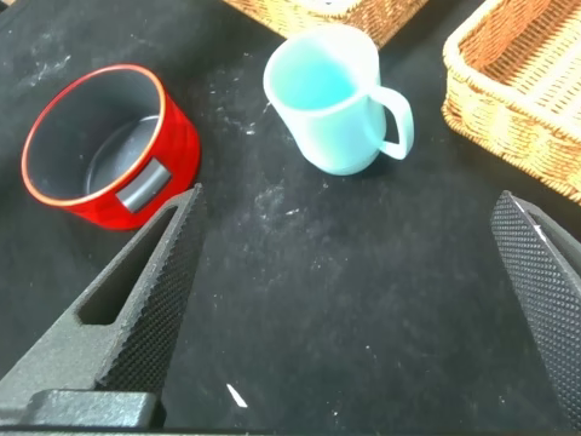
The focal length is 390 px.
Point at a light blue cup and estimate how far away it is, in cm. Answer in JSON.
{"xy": [327, 96], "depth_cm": 31.2}
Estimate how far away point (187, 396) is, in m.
0.301
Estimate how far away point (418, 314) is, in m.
0.280
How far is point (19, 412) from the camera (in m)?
0.063
